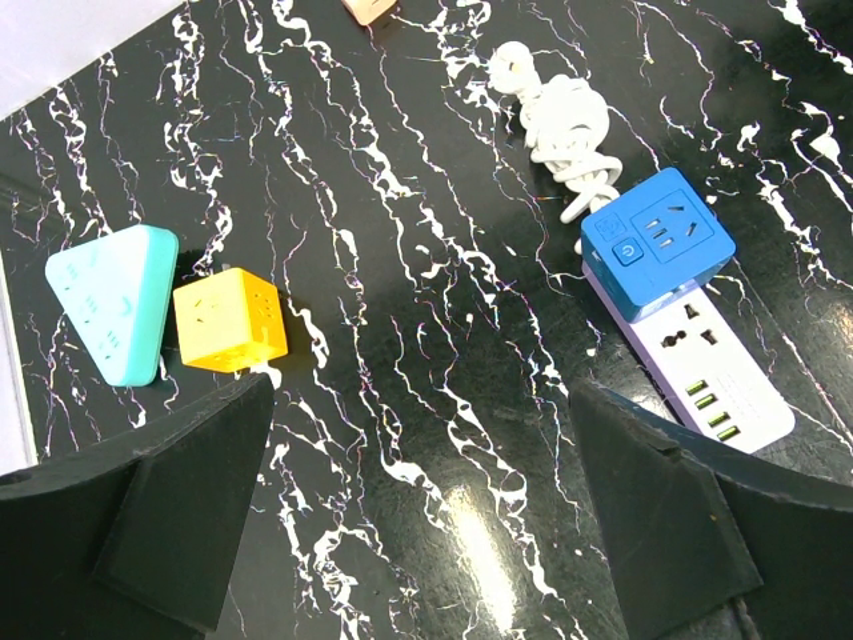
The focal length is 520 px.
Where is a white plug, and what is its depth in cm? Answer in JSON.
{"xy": [712, 383], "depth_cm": 31.0}
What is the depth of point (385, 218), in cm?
42.5
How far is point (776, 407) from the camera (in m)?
0.299
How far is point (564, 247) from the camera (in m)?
0.382
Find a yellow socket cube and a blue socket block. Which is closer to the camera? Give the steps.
Yellow socket cube: pixel (227, 312), depth ≈ 37.5 cm
Blue socket block: pixel (111, 283), depth ≈ 43.4 cm
Depths: 37.5 < 43.4
Closer to the camera: yellow socket cube
